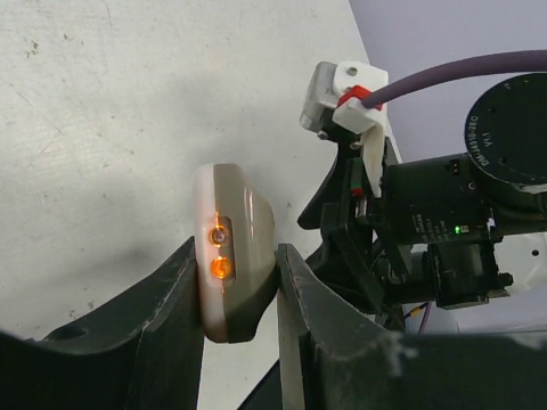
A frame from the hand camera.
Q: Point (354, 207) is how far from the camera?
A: It's 0.275 meters away.
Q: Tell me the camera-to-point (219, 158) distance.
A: Roughly 0.367 meters.
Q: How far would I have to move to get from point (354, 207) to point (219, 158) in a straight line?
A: About 0.137 meters apart.
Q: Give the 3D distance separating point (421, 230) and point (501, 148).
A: Estimated: 0.094 meters.
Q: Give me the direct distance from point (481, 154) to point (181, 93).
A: Estimated: 0.225 meters.
